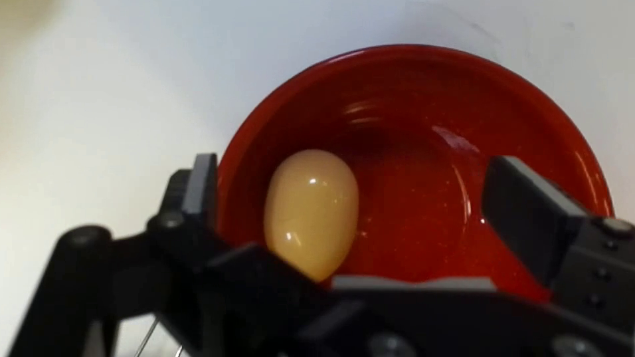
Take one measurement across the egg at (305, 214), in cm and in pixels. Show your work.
True size ≈ 4.8 cm
Edges: (264, 210), (357, 219)
Size in pixels = √((357 - 264)² + (219 - 210)²) = 93 px
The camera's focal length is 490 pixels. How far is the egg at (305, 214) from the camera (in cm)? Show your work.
Depth = focal length · true size / size in pixels = 490 · 4.8 / 93 = 25.3 cm
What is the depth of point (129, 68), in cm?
27.2
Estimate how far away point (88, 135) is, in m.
0.278
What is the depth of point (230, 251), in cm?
9.9
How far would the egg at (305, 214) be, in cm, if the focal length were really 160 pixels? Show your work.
Depth = focal length · true size / size in pixels = 160 · 4.8 / 93 = 8.3 cm
